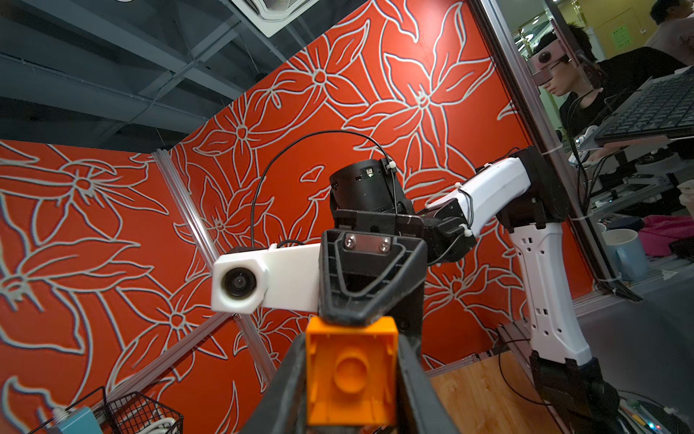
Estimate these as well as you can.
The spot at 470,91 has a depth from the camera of 66 centimetres.
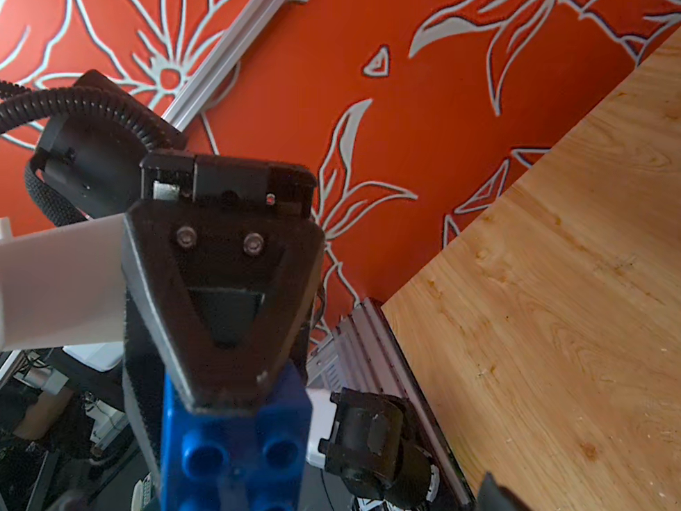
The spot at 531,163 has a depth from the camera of 79 centimetres.
